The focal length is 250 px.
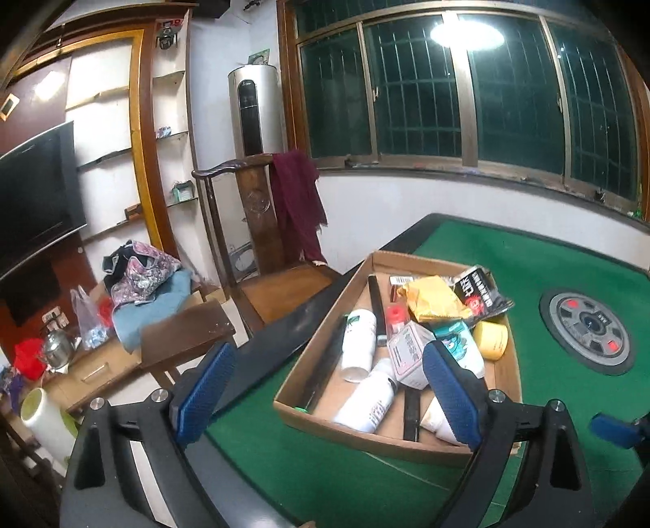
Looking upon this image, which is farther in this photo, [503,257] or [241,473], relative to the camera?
[503,257]

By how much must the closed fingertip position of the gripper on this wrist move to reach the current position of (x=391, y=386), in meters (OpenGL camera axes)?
(0.054, -0.055, -0.053)

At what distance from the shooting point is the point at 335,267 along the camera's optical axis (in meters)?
1.981

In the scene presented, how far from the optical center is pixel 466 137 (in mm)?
1110

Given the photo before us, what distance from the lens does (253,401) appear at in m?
0.211

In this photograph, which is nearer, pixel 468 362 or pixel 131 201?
pixel 468 362

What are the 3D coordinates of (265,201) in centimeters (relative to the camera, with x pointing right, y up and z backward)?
(-24.4, 30.0, -94.9)

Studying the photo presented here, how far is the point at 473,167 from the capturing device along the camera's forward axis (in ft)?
3.803

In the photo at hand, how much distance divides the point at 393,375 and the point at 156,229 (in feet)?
5.517

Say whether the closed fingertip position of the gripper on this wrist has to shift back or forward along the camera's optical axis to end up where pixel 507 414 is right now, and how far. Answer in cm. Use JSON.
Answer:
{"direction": "back", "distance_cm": 7.9}

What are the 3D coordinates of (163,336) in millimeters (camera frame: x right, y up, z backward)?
(-566, -208, -716)

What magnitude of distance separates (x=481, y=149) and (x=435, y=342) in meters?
1.524

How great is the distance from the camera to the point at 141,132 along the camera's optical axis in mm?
1050

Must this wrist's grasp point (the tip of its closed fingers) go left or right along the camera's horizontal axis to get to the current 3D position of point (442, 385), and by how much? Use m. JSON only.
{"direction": "right", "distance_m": 0.045}

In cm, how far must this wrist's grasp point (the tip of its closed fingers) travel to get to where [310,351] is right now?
10.3

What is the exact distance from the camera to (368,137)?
1495 mm

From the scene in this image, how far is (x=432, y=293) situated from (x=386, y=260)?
144 mm

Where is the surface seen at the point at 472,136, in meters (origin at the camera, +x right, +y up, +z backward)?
(0.843, 0.804, -1.087)

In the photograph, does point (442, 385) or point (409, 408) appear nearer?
point (442, 385)

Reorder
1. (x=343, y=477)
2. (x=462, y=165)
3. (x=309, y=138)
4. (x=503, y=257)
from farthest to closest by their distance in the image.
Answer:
(x=309, y=138) > (x=462, y=165) > (x=503, y=257) > (x=343, y=477)

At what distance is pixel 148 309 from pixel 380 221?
1492mm

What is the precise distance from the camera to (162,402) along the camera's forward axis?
6.1 cm

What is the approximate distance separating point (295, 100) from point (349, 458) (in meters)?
2.073

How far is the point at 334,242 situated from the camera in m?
1.884

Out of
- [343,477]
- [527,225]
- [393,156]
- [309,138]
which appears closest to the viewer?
[343,477]

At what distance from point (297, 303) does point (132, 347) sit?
0.876 meters

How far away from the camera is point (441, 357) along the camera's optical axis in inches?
3.44
